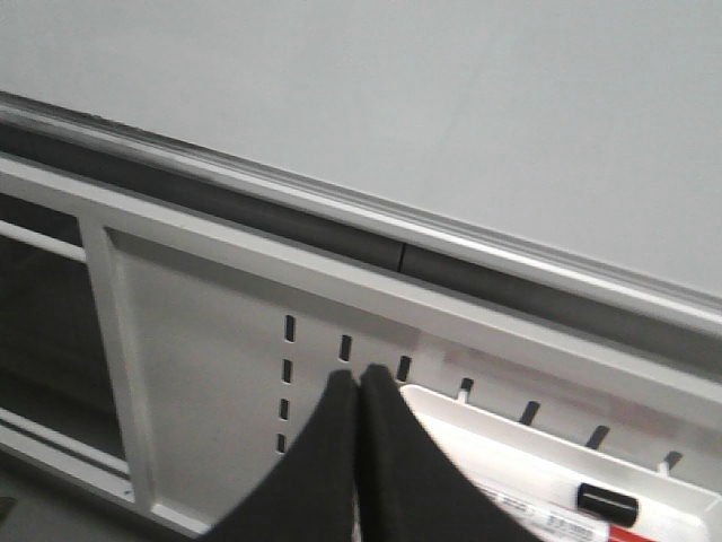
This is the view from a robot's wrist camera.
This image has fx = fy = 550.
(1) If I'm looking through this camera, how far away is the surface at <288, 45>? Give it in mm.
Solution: About 255mm.
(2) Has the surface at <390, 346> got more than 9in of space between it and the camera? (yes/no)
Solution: Yes.
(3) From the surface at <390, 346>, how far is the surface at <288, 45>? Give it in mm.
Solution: Close to 188mm.
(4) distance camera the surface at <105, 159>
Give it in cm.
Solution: 33.6cm or so.
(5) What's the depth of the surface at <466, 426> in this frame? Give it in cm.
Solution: The camera is 35.0cm from the surface at <466, 426>.
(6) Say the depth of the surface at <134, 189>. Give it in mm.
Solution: Close to 351mm.
